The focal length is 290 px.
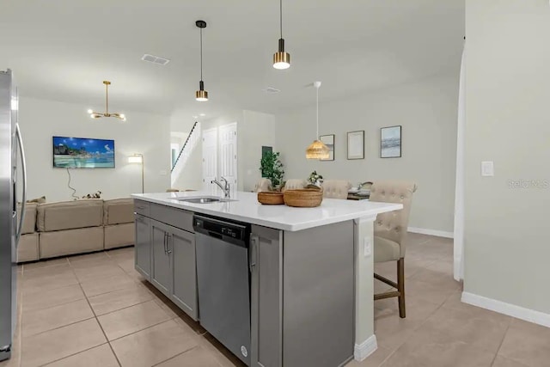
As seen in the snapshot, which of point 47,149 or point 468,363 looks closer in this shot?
point 468,363

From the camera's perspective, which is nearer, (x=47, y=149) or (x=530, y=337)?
(x=530, y=337)

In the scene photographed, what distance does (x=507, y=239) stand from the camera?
2.34 m

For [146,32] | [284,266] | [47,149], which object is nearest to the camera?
[284,266]

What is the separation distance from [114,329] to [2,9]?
11.0 ft

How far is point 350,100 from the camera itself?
6426mm

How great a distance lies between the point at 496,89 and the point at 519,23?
0.49 metres

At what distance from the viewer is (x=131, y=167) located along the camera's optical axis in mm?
7715

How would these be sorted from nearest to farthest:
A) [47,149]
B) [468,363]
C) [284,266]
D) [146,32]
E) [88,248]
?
[284,266] → [468,363] → [146,32] → [88,248] → [47,149]

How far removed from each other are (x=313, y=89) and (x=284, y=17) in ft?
9.18

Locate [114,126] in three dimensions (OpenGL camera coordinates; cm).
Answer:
(-405, 143, -742)

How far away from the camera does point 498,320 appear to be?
2256 mm

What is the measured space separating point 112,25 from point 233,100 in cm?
351

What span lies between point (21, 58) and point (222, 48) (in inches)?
116

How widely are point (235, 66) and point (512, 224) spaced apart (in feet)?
13.1

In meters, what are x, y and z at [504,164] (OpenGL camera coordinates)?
(1.84, 0.15, -2.36)

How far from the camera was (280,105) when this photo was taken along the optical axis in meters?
7.22

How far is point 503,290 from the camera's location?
237 cm

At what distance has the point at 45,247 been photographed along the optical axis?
375 cm

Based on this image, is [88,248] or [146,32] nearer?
[146,32]

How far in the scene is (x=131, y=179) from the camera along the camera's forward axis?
302 inches

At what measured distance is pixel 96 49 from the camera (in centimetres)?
391

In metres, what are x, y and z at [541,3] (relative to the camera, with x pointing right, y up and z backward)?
(1.96, 1.32, -2.16)
